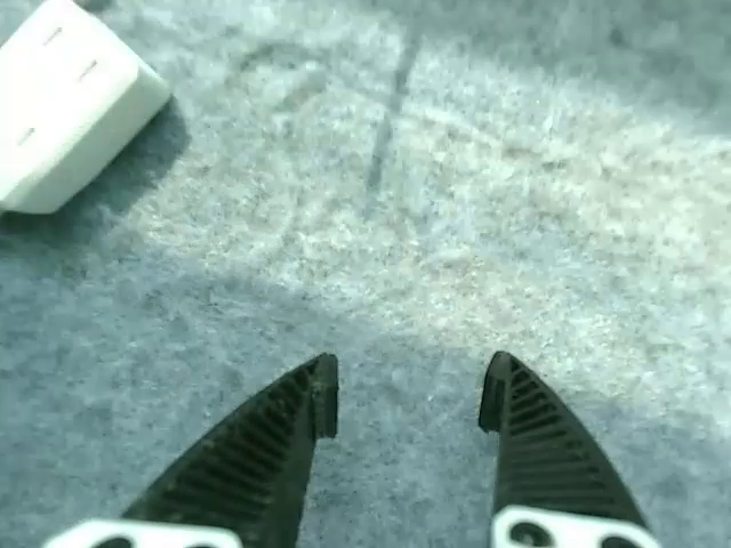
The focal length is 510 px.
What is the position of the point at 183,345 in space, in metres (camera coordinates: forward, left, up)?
(0.145, 0.055, -0.020)

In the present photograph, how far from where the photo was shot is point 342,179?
5.60 inches

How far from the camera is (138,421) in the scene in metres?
0.146

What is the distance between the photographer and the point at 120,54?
0.142 metres

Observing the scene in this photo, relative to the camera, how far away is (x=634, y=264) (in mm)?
140

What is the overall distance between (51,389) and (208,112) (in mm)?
90

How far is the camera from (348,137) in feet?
0.465

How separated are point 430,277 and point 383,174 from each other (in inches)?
1.24

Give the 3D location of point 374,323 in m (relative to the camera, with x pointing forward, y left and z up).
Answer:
(0.144, 0.001, -0.014)

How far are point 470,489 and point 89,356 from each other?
0.373ft

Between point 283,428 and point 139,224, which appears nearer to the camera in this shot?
point 283,428

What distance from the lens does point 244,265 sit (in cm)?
14.4

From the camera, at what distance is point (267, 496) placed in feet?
0.270

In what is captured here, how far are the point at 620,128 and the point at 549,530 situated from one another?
0.109m

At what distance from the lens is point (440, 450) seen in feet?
0.477

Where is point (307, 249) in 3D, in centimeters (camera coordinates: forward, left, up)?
(14.3, 2.0, 0.7)

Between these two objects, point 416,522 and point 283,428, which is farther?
point 416,522

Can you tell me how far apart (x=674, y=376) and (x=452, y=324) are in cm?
6.2

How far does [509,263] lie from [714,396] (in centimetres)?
6.7

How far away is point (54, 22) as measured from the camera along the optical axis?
5.62 inches

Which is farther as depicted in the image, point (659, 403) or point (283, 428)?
point (659, 403)
